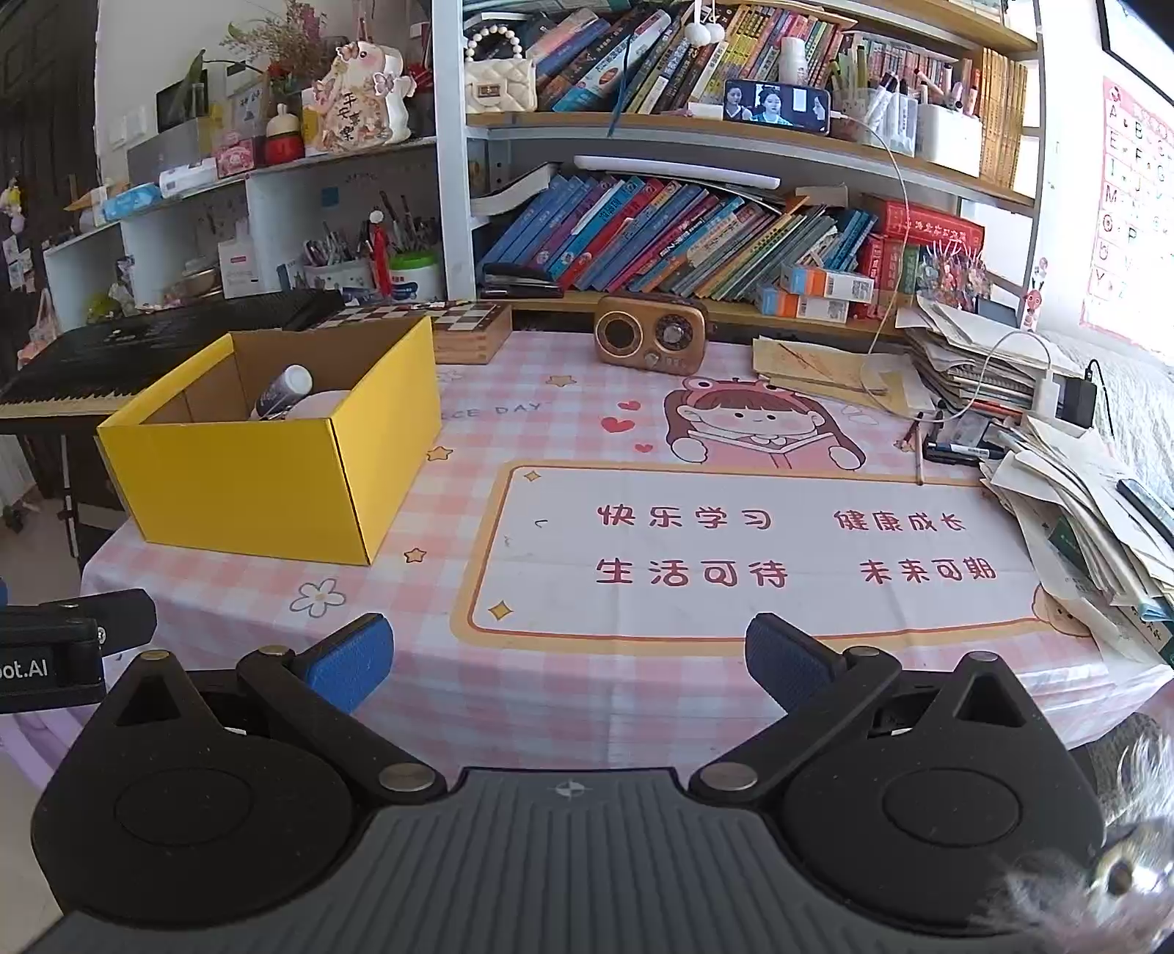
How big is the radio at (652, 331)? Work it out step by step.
Real size ~ 13.4 cm
Endpoints: (594, 324), (704, 339)
Size in the image = sqrt((704 - 594)**2 + (339 - 324)**2) = 111 px
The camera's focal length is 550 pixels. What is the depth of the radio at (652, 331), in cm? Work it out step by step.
Distance from the camera = focal length * real size / size in the image = 550 * 13.4 / 111 = 66.4 cm
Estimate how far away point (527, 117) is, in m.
0.634
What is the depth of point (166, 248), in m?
0.939
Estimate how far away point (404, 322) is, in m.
0.477
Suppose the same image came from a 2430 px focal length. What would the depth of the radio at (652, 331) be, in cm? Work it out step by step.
Distance from the camera = focal length * real size / size in the image = 2430 * 13.4 / 111 = 293.4 cm
